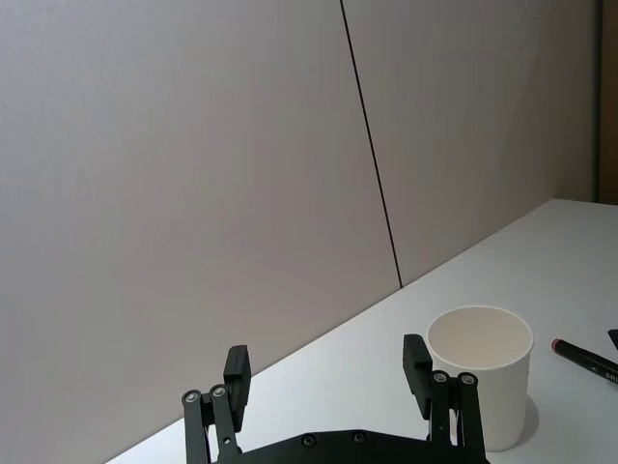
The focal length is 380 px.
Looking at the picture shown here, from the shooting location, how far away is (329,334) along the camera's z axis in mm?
571

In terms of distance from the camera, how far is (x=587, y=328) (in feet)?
1.520

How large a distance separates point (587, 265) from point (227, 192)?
1.784 ft

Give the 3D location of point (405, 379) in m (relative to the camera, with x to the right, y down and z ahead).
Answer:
(0.115, 0.186, 0.460)

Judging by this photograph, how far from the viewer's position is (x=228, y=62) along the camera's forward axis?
0.447m

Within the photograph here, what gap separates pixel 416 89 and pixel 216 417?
0.552 m

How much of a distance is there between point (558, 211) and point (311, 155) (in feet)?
1.788

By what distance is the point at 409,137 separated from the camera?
1.938ft

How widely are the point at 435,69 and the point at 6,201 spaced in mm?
582

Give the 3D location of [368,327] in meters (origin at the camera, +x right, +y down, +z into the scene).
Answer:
(0.086, 0.150, 0.566)

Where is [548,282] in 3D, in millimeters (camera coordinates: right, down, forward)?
(354, 84, 560)

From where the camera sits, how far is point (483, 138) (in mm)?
667

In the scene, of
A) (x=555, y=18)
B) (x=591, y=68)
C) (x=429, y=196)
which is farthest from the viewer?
(x=591, y=68)

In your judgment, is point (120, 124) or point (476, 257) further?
point (476, 257)

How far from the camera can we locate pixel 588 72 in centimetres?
77.2

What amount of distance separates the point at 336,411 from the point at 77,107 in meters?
0.433

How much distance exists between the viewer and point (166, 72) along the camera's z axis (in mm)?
418

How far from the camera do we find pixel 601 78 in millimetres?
781

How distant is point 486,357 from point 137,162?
1.372 feet

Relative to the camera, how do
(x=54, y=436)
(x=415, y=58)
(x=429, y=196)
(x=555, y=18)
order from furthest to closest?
1. (x=555, y=18)
2. (x=429, y=196)
3. (x=415, y=58)
4. (x=54, y=436)

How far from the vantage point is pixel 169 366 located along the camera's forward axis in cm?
47.9

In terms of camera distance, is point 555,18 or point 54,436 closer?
point 54,436

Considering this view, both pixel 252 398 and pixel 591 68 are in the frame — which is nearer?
pixel 252 398
